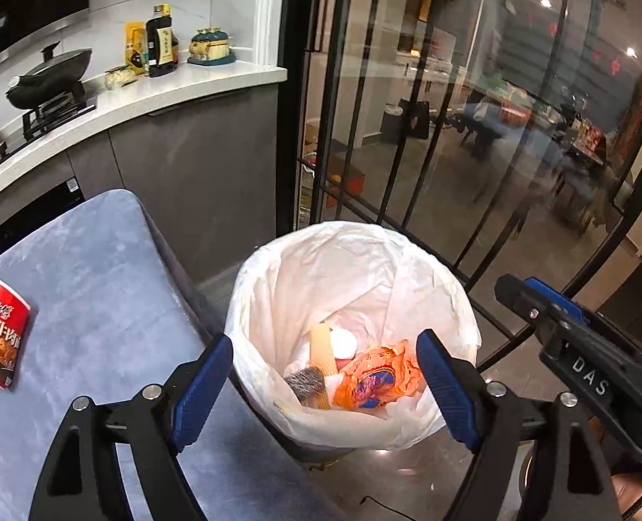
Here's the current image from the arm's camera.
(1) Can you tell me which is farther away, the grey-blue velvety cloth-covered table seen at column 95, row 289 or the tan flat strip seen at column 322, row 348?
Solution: The tan flat strip is farther.
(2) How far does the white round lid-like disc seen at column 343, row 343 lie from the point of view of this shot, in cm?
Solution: Estimated at 41.8 cm.
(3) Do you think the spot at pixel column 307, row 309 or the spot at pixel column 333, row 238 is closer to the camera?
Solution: The nearer one is the spot at pixel column 333, row 238.
